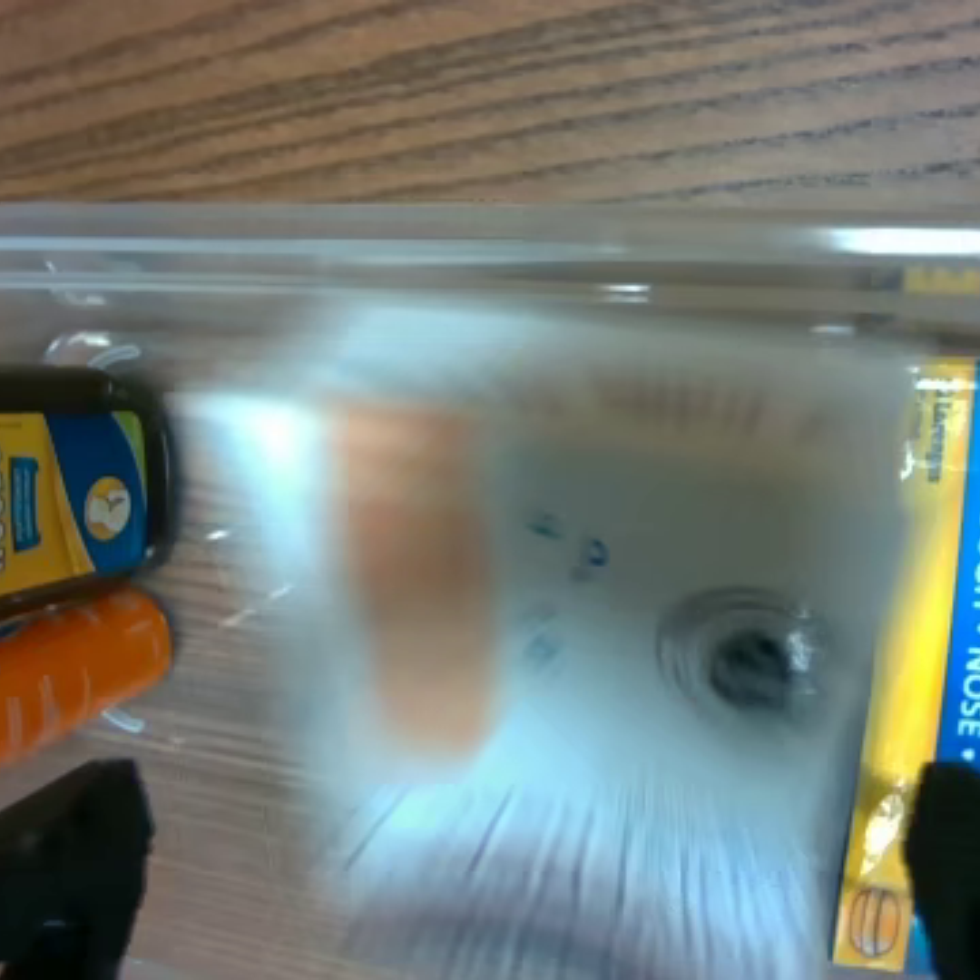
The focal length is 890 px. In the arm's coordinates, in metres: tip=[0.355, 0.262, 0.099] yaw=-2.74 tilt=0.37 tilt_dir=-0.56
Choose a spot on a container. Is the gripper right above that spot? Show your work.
Container: pixel (181, 295)
Where the gripper would land: (618, 584)
Gap right in the image: about -0.108 m
Gap up in the image: about 0.065 m
Image right, in the arm's axes = (cos(yaw), sin(yaw)) = (cos(-2.74), sin(-2.74)) = (-0.920, -0.391)
Image up, in the arm's axes = (-sin(yaw), cos(yaw)) = (0.391, -0.920)
Move = gap right * image right + gap up * image up = -0.108 * (-0.920, -0.391) + 0.065 * (0.391, -0.920) = (0.125, -0.018) m
Target = tip + move = (0.355, 0.262) + (0.125, -0.018) = (0.480, 0.244) m
Distance to move = sqrt(0.125^2 + (-0.018)^2) = 0.126 m
Lined up (within 0.02 m)? 0.126 >= 0.02, so no
